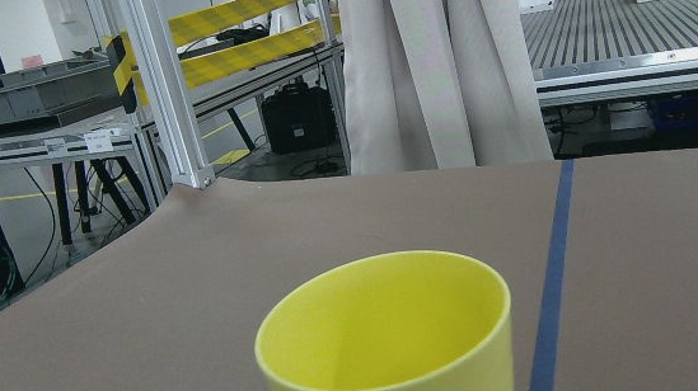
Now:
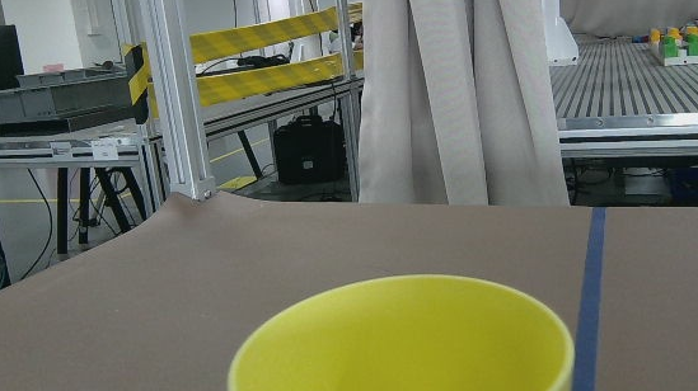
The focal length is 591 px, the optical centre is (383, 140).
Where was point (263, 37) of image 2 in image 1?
[241, 12]
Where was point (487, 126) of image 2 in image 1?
[467, 84]
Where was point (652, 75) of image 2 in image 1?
[626, 14]
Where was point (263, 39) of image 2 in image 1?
[241, 15]
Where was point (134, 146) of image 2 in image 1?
[126, 136]
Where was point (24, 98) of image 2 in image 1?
[11, 98]
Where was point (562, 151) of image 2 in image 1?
[540, 101]
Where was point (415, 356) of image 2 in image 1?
[399, 316]
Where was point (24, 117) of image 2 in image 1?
[14, 117]
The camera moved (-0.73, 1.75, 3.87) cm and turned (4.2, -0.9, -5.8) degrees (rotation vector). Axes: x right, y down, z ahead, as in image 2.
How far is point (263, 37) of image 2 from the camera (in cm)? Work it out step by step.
Match in image 1: (241, 12)
Lens distortion: small
With the camera's turn undone = (241, 12) rotated by (-4.2, 0.9, 5.8) degrees = (264, 44)
Disparity in y = 44 - 37 = 7 px, too small to triangulate
Depth ≈ 195.2 cm
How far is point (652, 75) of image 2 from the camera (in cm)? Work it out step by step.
Match in image 1: (626, 14)
Lens distortion: small
With the camera's turn undone = (626, 14) rotated by (-4.2, 0.9, 5.8) degrees = (643, 83)
Disparity in x = 643 - 652 = -9 px, too small to triangulate
Depth ≈ 156.3 cm
